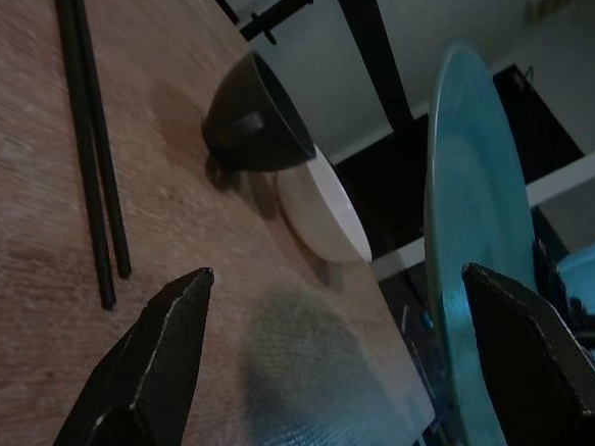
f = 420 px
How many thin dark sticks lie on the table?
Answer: Two sticks
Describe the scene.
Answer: A tilted, dim view shows a brown tabletop with a dark cup, a white bowl and a pair of thin dark sticks. A teal plate stands on edge near the black gripper fingers on the right. The background is cluttered, with dark and pale shapes.
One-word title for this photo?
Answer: Tableware
How distant is the spot at pixel x=40, y=191 from the dark cup seen at x=251, y=118?
Answer: approximately 15.9 cm
What is the depth separation between the spot at pixel x=40, y=191 and the point seen at x=328, y=210, the farther of the two?
Answer: approximately 22.8 cm
How far is the spot at pixel x=113, y=83 located from the point seen at x=328, y=210?
Answer: approximately 20.4 cm
